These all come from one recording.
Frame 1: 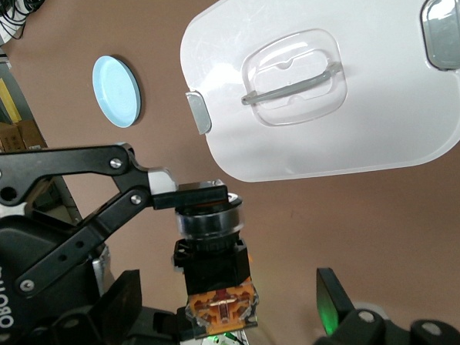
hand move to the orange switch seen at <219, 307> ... left 0.3 cm, down 0.8 cm and back 1.8 cm
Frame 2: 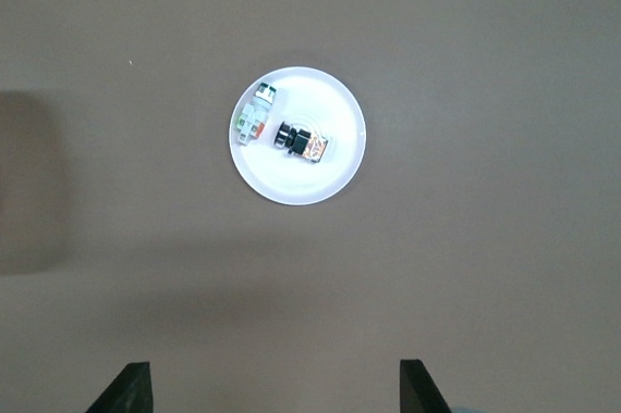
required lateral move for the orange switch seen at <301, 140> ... right
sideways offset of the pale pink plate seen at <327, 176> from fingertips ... right 4.9 cm
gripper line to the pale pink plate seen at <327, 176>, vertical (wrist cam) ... up 6.5 cm
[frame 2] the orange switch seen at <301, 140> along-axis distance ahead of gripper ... 41.1 cm
